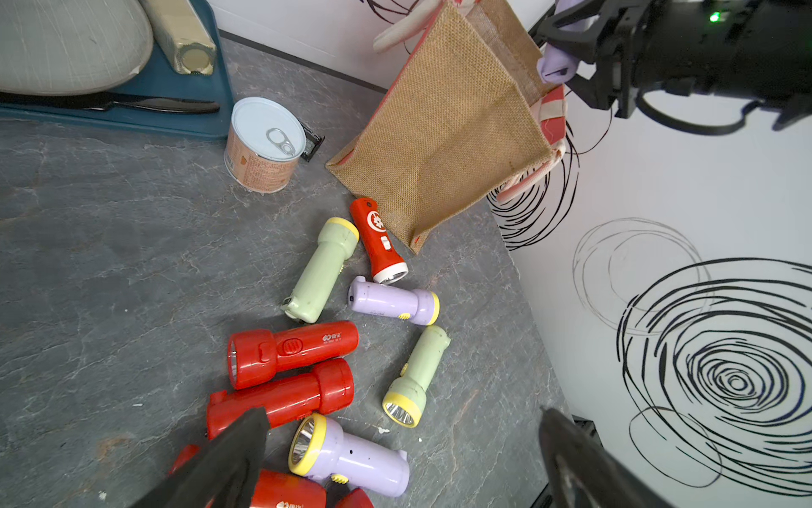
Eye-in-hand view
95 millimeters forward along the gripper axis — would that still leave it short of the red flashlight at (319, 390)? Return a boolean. True
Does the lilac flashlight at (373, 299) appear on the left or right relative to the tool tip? Left.
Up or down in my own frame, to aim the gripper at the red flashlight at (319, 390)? Down.
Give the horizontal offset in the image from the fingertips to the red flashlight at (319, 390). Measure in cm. Left 7.8 centimeters.
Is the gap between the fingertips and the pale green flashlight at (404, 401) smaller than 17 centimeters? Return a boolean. False
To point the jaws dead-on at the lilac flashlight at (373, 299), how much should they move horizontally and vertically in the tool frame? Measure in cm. Left 3.5 centimeters / down 10.8 centimeters.
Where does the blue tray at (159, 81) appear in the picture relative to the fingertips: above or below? Above.
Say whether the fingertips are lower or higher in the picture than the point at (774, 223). Lower.
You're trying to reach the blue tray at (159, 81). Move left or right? Left.
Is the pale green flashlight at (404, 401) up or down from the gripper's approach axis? Down.
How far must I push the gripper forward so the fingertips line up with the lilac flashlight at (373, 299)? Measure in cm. Roughly 22.1 centimeters.
